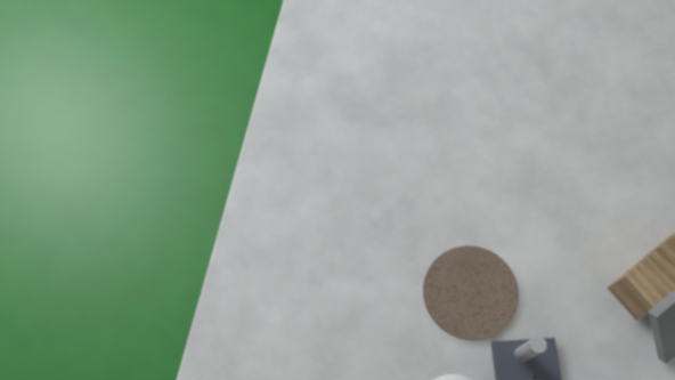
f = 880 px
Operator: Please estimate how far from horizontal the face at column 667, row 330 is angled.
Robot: 52 deg.
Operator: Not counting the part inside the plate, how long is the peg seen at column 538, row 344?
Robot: 6.4 cm.
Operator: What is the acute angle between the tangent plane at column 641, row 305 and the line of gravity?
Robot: 1 deg.
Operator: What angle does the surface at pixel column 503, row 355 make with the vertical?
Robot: 90 deg.
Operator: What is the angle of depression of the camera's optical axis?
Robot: 71 deg.
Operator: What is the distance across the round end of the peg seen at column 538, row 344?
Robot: 1.6 cm.
